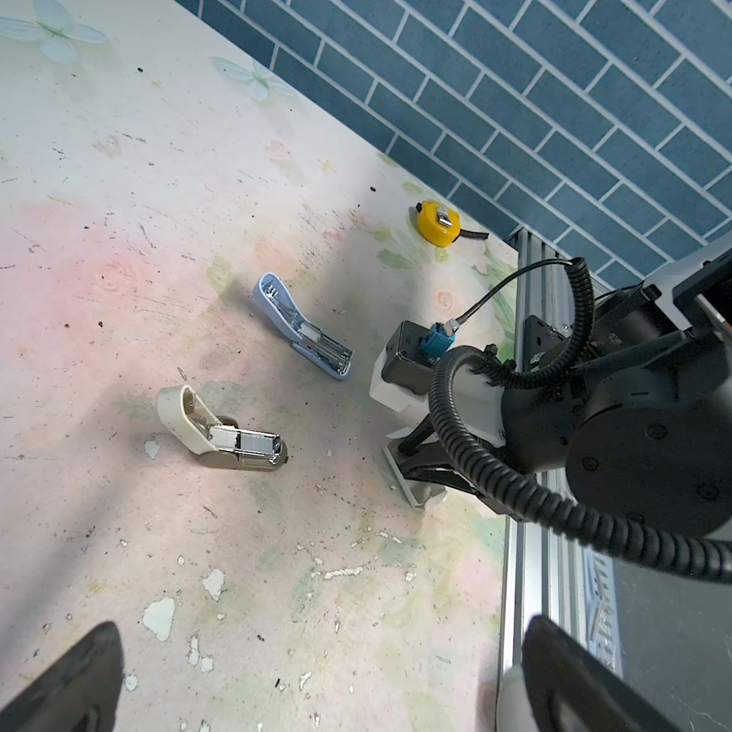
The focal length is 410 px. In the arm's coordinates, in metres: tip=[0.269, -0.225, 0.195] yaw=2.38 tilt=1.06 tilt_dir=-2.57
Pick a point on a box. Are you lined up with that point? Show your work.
Box: pixel (410, 486)
Going straight down, the gripper lands at: (192, 659)
Offset right in the picture: about 0.162 m
Offset up in the picture: about 0.116 m
Picture right, in the arm's axes = (cos(yaw), sin(yaw)) = (cos(2.38), sin(2.38)) = (-0.724, 0.690)
Picture up, in the arm's axes = (-sin(yaw), cos(yaw)) = (-0.690, -0.724)
Move = offset right * picture right + offset up * picture up = 0.162 * (-0.724, 0.690) + 0.116 * (-0.690, -0.724) = (-0.197, 0.028) m
Goal = tip + move = (0.269, -0.225) + (-0.197, 0.028) = (0.072, -0.197) m
Length of the move = sqrt((-0.197)^2 + 0.028^2) = 0.199 m
Lined up (within 0.02 m)? 0.199 >= 0.02, so no
